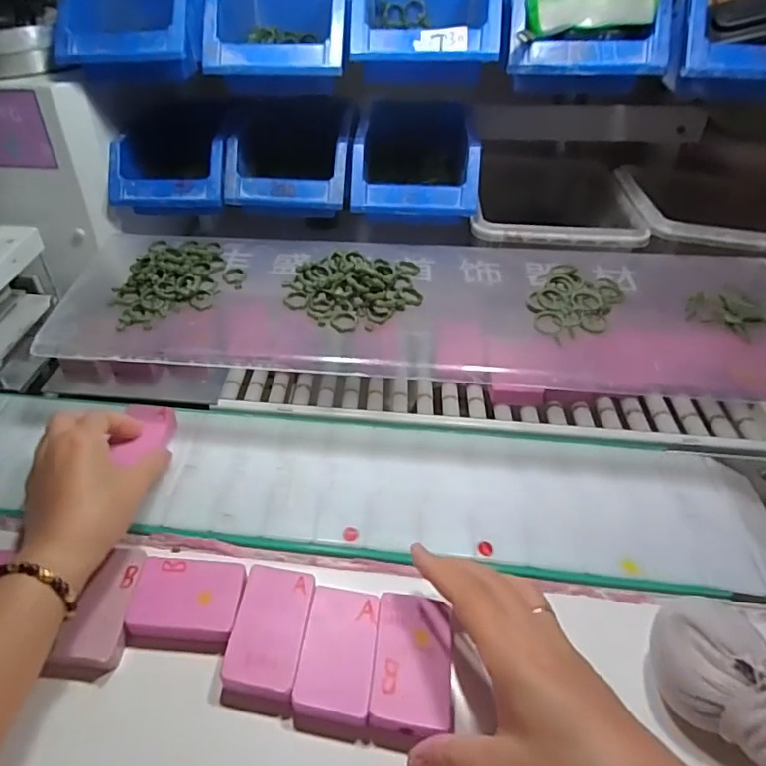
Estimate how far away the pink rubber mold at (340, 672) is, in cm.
33.5
